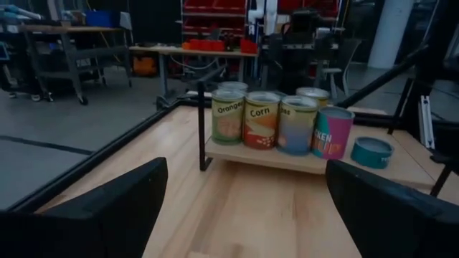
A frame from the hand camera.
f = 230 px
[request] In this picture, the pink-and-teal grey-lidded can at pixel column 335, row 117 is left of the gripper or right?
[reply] right
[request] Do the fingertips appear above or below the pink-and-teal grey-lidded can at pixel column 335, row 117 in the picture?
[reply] below
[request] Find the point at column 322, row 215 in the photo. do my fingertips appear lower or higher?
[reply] higher
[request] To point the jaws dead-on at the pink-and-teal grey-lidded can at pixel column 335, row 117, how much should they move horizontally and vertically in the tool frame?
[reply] right by 16.9 cm and down by 6.0 cm
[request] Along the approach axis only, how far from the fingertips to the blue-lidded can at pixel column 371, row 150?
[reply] 27.1 cm
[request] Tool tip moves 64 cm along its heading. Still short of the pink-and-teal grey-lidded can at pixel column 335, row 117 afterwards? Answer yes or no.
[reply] no
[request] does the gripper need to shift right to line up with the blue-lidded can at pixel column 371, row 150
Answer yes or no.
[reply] yes
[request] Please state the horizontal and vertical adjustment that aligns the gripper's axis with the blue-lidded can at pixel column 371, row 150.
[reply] right by 23.5 cm and down by 11.4 cm
